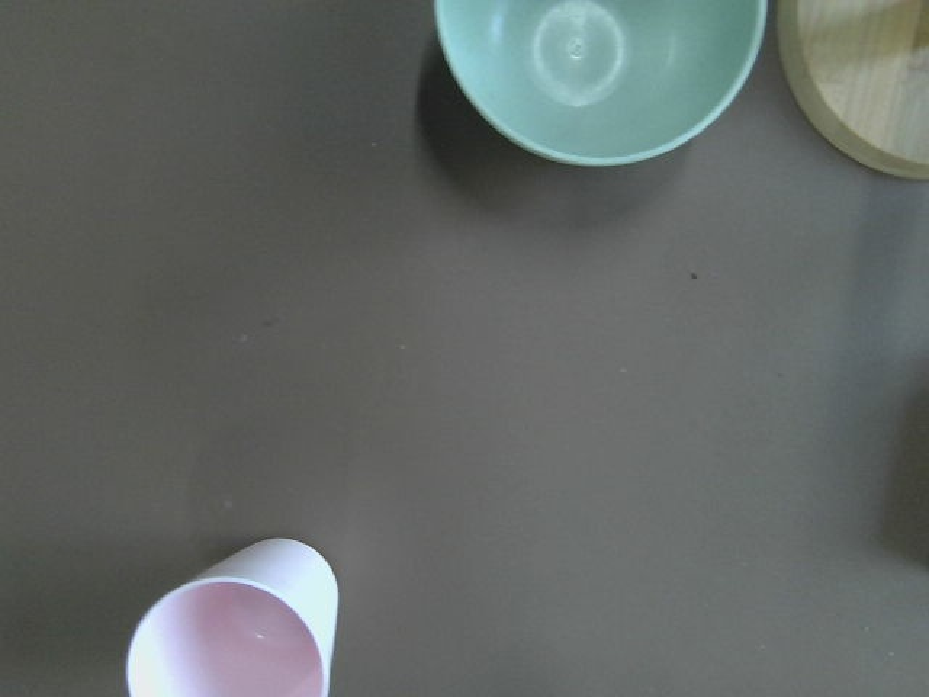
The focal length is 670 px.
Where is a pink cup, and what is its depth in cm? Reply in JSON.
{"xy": [247, 630], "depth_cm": 33.7}
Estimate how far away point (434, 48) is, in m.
0.326
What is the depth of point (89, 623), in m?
0.341
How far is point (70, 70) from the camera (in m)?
0.326
